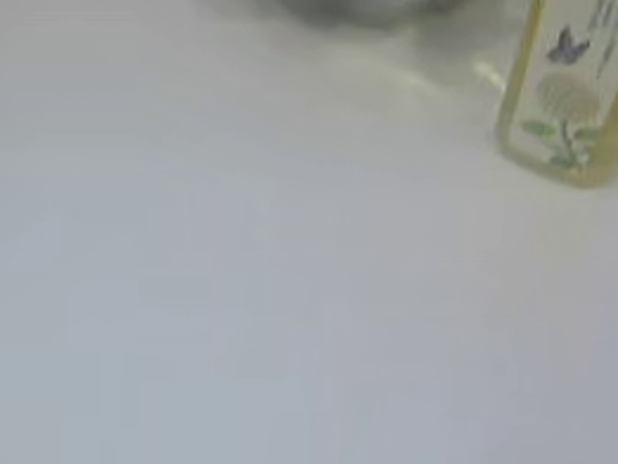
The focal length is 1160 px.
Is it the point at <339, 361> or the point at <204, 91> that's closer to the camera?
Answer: point at <339, 361>
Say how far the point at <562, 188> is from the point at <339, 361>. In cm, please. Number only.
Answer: 13.4
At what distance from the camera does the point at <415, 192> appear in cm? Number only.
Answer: 49.5
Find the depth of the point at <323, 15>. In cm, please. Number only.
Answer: 56.2
